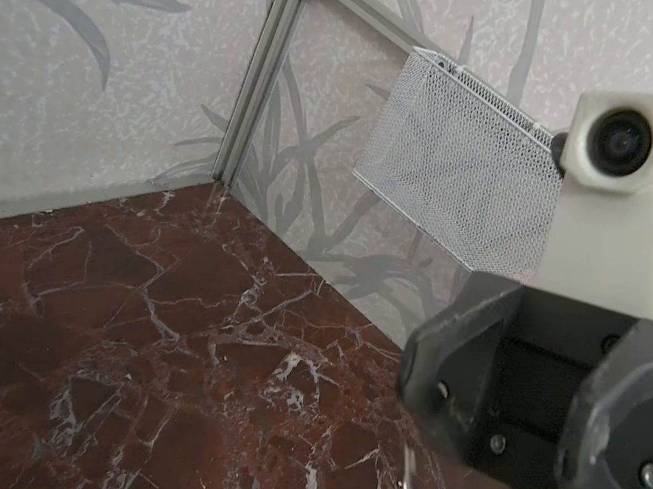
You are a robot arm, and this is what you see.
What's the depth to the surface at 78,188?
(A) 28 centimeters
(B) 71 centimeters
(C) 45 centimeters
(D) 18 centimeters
(B) 71 centimeters

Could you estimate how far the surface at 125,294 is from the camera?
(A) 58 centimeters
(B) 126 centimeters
(A) 58 centimeters

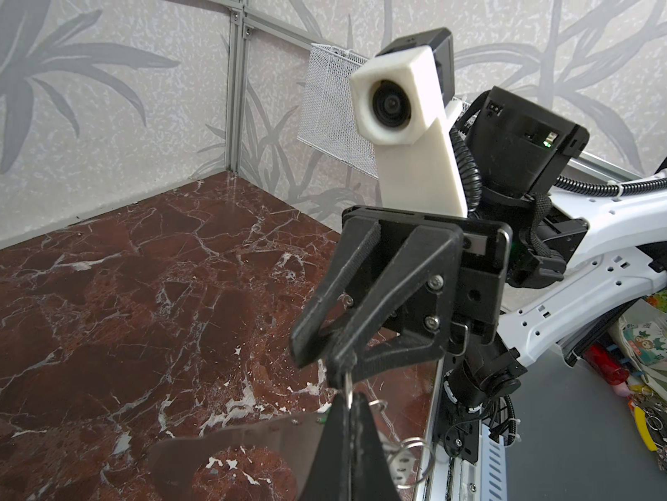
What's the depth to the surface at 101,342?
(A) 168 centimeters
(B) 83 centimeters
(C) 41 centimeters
(C) 41 centimeters

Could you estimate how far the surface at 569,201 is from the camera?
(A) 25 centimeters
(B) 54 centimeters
(A) 25 centimeters

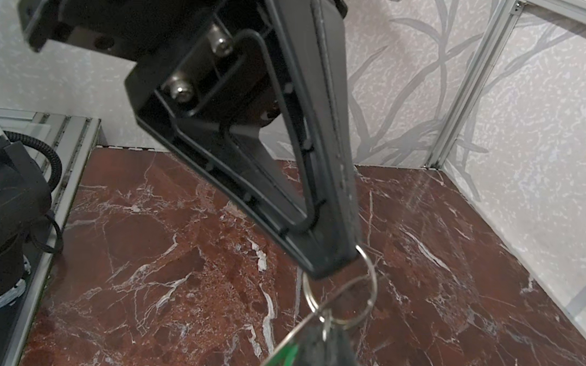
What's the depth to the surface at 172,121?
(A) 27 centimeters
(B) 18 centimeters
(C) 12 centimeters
(C) 12 centimeters

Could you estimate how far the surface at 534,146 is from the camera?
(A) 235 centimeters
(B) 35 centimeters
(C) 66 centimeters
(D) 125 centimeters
(C) 66 centimeters

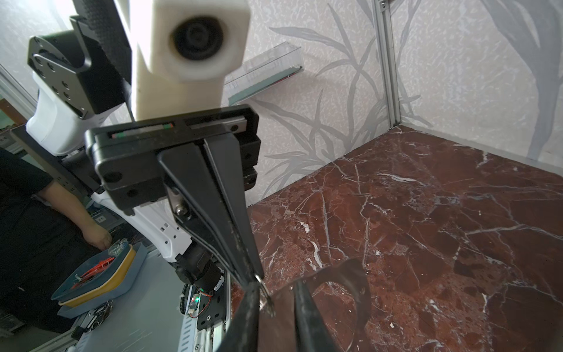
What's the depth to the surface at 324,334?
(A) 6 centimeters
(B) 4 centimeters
(A) 6 centimeters

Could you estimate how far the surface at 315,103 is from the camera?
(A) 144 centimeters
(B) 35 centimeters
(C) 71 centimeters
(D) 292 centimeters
(C) 71 centimeters

